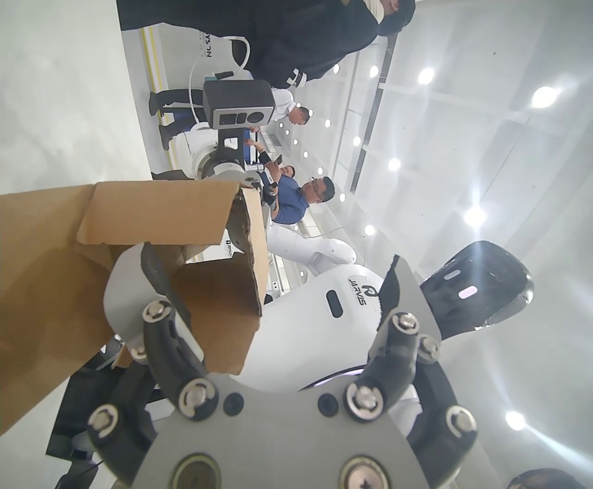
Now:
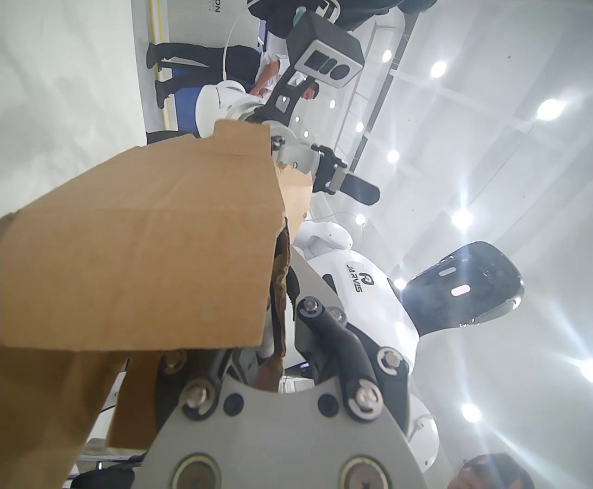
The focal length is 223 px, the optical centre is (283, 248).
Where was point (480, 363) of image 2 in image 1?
[517, 365]
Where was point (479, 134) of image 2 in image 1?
[477, 132]
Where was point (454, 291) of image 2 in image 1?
[461, 294]
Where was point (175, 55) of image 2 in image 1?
[175, 101]
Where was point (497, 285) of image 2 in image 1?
[504, 282]
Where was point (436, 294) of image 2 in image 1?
[445, 298]
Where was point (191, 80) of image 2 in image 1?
[190, 121]
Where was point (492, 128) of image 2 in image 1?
[489, 123]
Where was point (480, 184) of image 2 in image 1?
[487, 179]
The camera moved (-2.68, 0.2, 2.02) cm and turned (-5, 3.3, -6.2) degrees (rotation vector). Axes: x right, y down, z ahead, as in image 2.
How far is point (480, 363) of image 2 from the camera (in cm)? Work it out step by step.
In image 1: (517, 365)
Lens distortion: too large to triangulate
Estimated depth ≈ 311.9 cm
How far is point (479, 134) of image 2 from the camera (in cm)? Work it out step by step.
In image 1: (477, 132)
Lens distortion: too large to triangulate
Estimated depth ≈ 321.5 cm
